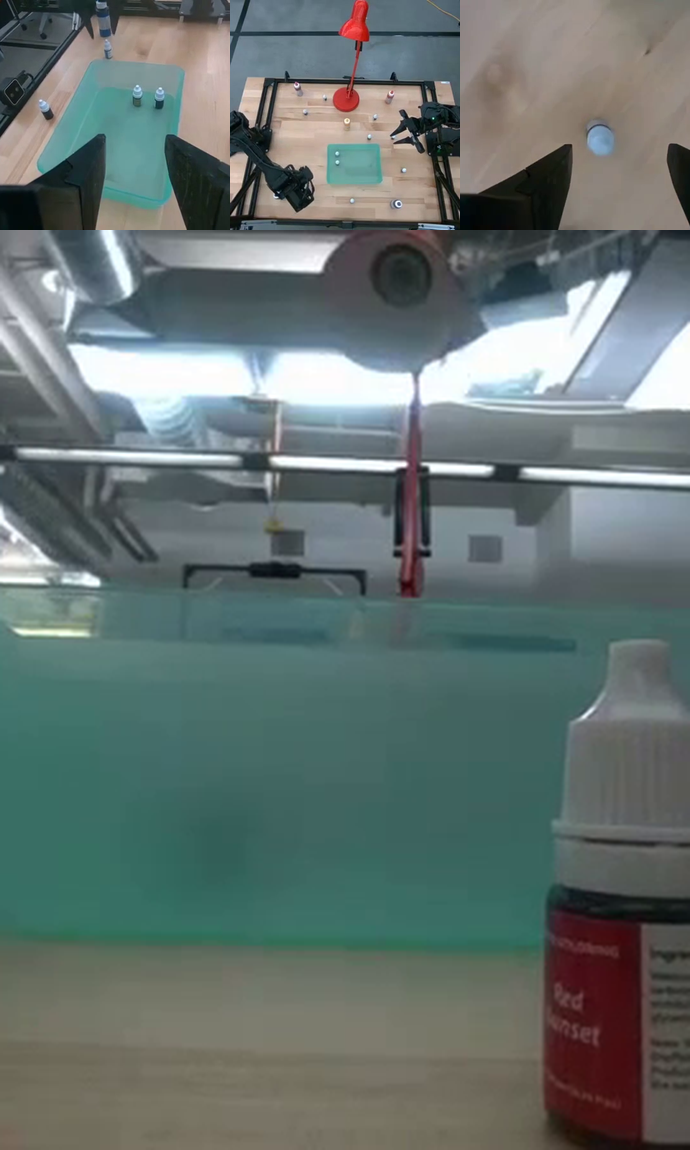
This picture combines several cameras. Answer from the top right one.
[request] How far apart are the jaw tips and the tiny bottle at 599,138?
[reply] 3.0cm
